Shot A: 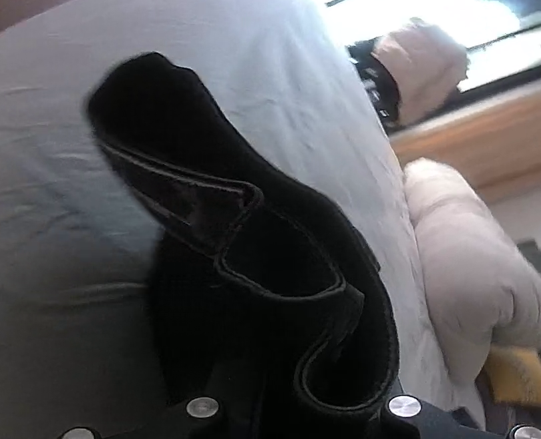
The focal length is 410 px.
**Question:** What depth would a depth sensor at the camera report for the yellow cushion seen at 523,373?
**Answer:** 1.61 m.

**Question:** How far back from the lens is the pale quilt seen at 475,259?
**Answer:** 1.34 m.

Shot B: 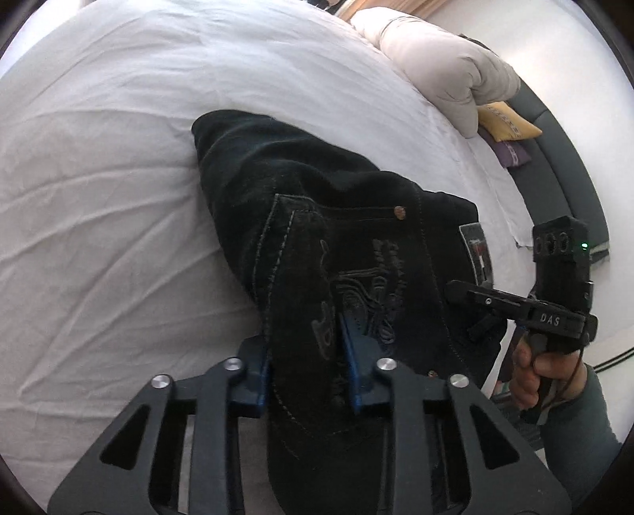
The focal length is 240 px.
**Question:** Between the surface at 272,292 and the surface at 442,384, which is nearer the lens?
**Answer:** The surface at 442,384.

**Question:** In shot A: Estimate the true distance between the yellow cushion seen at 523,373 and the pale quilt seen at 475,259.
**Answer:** 0.80 m.

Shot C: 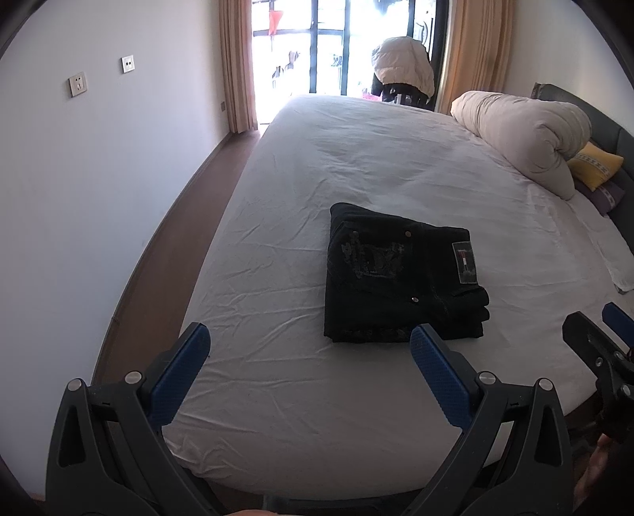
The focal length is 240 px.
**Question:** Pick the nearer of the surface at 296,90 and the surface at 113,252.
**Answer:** The surface at 113,252.

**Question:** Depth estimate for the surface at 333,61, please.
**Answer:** 2.43 m.

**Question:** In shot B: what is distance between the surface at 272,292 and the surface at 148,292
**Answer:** 0.07 m.

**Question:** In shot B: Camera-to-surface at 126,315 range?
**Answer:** 0.09 m.

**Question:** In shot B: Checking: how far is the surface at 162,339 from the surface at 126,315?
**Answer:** 0.02 m.

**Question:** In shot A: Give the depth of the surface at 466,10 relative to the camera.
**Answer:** 2.93 m.

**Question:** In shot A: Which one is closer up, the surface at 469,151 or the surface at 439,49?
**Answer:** The surface at 439,49.

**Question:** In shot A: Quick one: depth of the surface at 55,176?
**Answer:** 0.22 m.

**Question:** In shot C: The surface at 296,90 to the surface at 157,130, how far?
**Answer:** 2.19 m.

